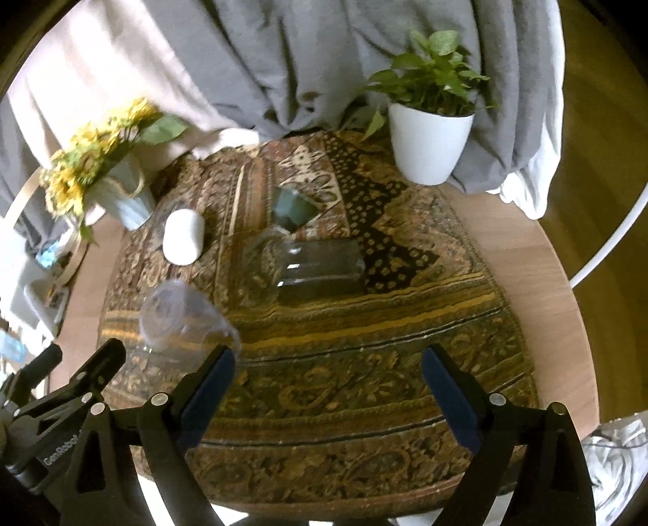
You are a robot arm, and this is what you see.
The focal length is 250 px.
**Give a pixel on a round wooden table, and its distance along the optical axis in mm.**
(539,291), 275 mm

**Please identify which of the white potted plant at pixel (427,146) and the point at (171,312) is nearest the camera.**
point at (171,312)

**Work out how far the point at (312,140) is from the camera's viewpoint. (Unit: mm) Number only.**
486

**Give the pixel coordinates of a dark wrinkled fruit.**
Not in this picture

